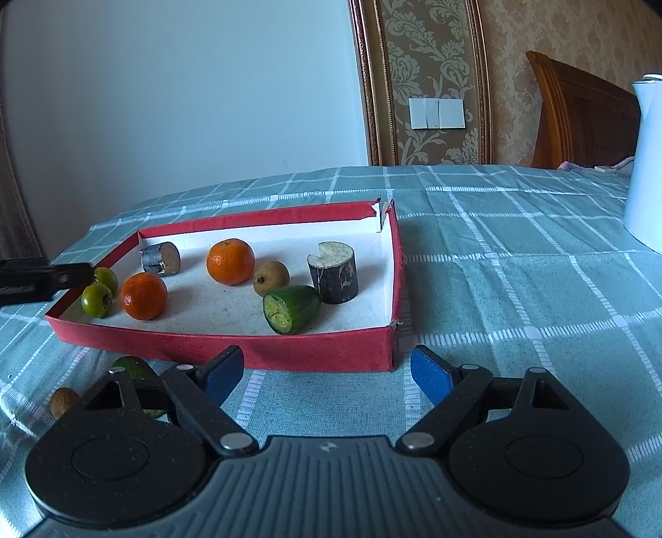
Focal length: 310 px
Q1. If crop_x is updated from the green fruit at x=97, y=297's center x to the small brown fruit at x=272, y=275's center x, does the crop move toward the right or left?
A1. right

Q2. In a mirrored, selfie-style preview of this shot, which way from the dark sugarcane stub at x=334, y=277 is the green fruit at x=97, y=297: right or left?
A2. right

